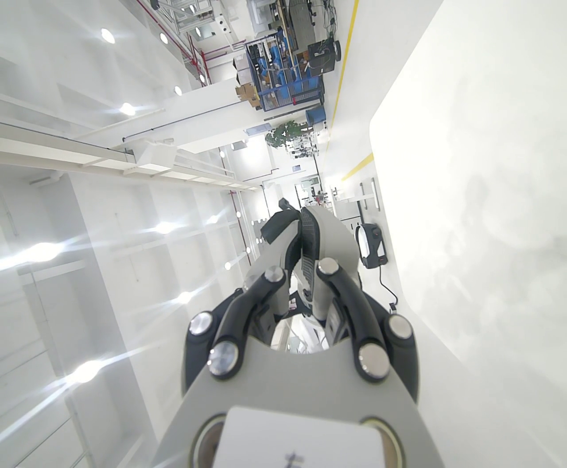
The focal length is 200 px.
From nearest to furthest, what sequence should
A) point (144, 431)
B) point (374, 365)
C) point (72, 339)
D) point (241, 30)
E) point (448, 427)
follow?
1. point (374, 365)
2. point (448, 427)
3. point (72, 339)
4. point (144, 431)
5. point (241, 30)

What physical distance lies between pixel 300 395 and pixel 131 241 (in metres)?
5.334

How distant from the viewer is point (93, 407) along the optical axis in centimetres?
303.6

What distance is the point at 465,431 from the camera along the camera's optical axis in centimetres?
179.5

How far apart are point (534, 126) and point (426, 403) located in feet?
12.307

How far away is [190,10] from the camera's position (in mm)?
2956

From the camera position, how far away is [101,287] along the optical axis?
3.431 metres

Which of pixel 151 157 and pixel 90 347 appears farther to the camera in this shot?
pixel 151 157

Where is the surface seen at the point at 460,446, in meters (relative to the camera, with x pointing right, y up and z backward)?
(1.577, -2.237, -1.923)

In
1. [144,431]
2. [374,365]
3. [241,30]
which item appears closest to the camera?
[374,365]

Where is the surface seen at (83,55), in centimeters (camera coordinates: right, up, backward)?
(-419.8, 316.2, -377.6)

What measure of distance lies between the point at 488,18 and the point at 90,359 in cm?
526.0

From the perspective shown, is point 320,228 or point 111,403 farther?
point 111,403

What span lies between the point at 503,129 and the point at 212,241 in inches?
268.59

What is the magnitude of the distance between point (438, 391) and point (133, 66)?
25.799ft

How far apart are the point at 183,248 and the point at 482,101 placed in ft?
19.651

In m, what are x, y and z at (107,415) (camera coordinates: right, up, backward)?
(-3.140, -3.194, -3.177)

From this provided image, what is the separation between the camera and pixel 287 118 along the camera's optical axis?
505.9 cm

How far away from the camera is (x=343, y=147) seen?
12.799 ft

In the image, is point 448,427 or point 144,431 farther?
point 144,431

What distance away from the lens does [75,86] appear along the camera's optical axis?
11.833 ft

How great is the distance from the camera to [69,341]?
2.980m

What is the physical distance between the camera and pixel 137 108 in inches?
179.30
